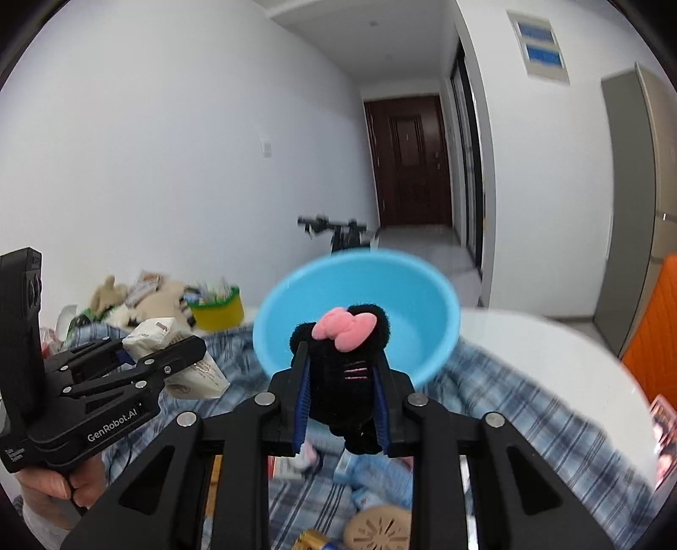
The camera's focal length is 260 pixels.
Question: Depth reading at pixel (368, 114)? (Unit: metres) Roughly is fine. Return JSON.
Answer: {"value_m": 3.40}

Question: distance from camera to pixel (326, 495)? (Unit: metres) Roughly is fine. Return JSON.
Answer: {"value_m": 0.23}

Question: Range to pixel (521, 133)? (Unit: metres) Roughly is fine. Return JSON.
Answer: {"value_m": 0.99}

